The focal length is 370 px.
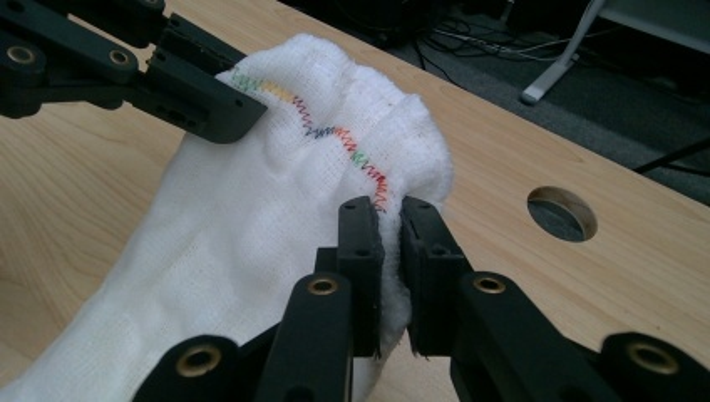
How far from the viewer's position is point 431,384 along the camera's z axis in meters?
0.183

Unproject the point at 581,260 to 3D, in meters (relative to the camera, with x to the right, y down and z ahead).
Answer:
(0.149, 0.039, 0.238)

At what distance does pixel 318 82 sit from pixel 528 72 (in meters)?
1.804

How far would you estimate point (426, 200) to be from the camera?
10.1 centimetres

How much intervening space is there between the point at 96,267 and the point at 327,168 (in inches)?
6.90

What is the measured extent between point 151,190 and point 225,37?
0.200 m

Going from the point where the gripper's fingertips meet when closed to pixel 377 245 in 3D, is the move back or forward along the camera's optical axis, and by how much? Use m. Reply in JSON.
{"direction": "back", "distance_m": 0.032}

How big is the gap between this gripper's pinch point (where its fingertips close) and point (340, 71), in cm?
5.0

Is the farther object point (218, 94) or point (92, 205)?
point (92, 205)

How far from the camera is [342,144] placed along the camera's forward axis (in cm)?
10.7

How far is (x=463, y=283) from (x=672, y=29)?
72.21 inches

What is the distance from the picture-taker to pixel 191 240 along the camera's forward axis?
0.132 meters

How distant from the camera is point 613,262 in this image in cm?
23.9

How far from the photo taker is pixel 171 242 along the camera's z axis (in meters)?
0.135

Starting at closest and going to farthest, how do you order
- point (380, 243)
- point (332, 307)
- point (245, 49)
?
point (332, 307)
point (380, 243)
point (245, 49)

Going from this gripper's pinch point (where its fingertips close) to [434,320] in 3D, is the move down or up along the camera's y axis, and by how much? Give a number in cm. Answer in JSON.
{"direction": "down", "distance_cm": 1.9}

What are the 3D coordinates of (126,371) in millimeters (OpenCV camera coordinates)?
(-72, 54, 114)

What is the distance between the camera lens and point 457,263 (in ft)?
0.242

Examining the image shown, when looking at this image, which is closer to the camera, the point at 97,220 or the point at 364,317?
the point at 364,317

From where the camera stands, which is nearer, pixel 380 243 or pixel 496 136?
pixel 380 243

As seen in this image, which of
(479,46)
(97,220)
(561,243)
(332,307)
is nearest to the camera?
(332,307)

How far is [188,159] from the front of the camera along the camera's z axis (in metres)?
0.140

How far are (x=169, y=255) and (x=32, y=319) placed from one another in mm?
116

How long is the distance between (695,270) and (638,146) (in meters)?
1.450

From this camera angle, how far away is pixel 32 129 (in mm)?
263

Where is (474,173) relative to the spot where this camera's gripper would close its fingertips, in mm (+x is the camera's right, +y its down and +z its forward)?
(83, -27, 166)

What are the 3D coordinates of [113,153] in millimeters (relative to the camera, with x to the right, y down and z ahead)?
(-171, -34, 257)
